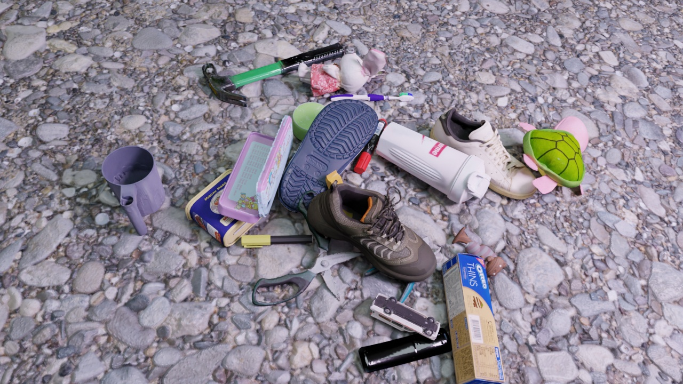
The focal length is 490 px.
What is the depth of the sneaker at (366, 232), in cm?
79.5
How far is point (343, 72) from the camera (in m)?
1.01
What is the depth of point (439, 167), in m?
0.89
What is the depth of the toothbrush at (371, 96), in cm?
107.9
